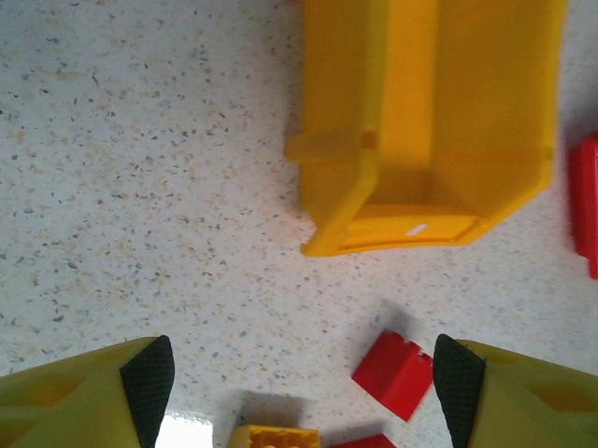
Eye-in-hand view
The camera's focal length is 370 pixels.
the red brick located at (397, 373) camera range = 8.8 inches
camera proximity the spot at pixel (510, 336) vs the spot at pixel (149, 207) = The spot at pixel (149, 207)
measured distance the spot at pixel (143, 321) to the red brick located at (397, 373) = 6.0 inches
